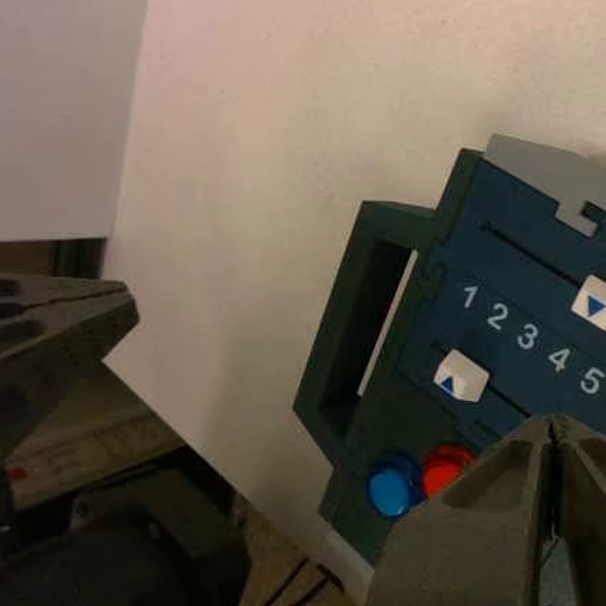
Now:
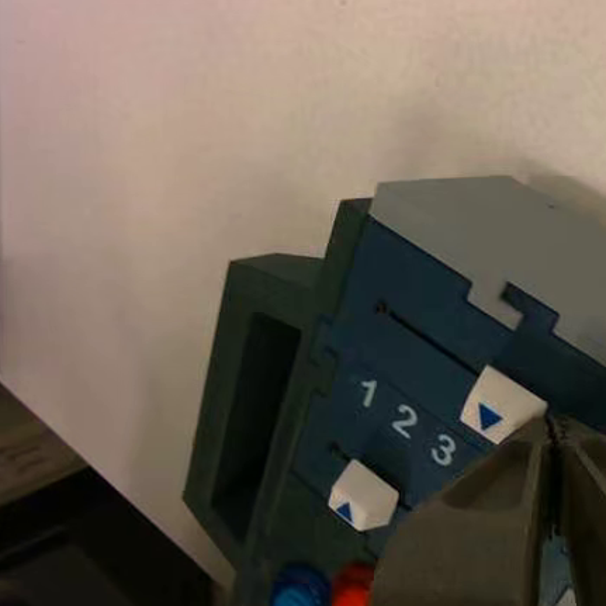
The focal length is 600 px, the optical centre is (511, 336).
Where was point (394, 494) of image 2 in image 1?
[485, 374]
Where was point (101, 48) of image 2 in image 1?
[231, 60]
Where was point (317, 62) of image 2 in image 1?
[417, 69]
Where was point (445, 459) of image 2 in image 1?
[528, 343]
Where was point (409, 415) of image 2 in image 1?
[502, 311]
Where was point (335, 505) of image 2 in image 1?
[440, 380]
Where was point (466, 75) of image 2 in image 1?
[541, 78]
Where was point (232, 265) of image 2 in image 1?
[364, 204]
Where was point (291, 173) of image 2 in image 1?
[387, 158]
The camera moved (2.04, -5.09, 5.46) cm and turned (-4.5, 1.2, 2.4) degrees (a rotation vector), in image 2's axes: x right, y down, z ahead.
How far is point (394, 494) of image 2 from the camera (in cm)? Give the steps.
Match in image 1: (485, 374)
Lens distortion: small
With the camera's turn undone = (485, 374) rotated by (4.5, -1.2, -2.4) degrees = (473, 328)
Parallax in y = 328 − 494 = -166 px
Pixels from centre = 328 − 336 = -8 px
Depth = (focal length × move down − pixels from centre × move ahead) ÷ parallax = (600 × (-5.09) − (-8) × 5.46) ÷ (-166) = (-3054 − (-43.68)) ÷ (-166) = -3010.32 ÷ (-166) = 18.1 cm
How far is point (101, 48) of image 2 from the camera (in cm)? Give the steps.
Match in image 1: (231, 60)
Lens distortion: small
With the camera's turn undone = (231, 60) rotated by (4.5, -1.2, -2.4) degrees = (191, 10)
Parallax in x = 191 − 101 = 90 px
Pixels from centre = 191 − 511 = -320 px
Depth = (focal length × move right − pixels from centre × move ahead) ÷ parallax = (600 × 2.04 − (-320) × 5.46) ÷ 90 = (1224 − (-1747.2)) ÷ 90 = 2971.2 ÷ 90 = 33.0 cm
